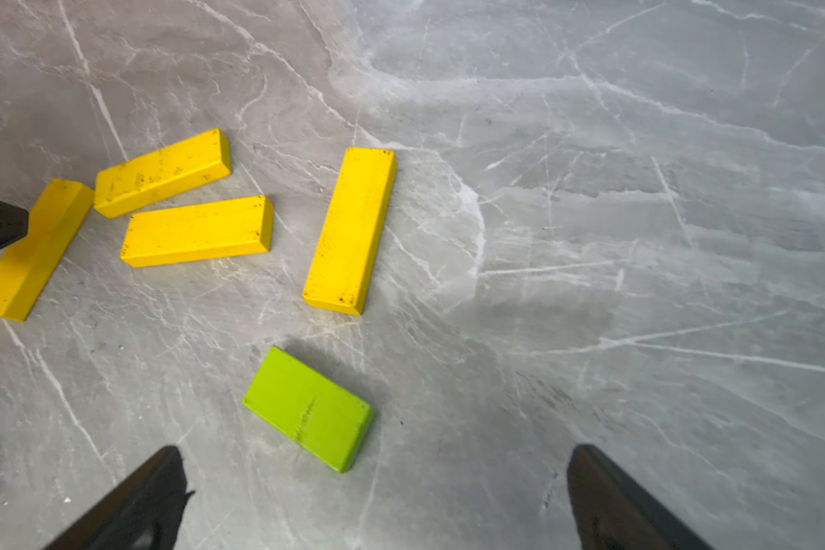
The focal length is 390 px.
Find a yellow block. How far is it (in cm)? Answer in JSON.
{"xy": [10, 291], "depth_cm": 24.0}
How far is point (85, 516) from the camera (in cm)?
7.2
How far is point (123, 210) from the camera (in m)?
0.265
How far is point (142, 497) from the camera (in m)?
0.079
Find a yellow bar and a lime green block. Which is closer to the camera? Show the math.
Yellow bar: at (173, 170), depth ≈ 25.9 cm
Lime green block: at (292, 398), depth ≈ 18.3 cm
Depths: 18.3 < 25.9
Closer: lime green block
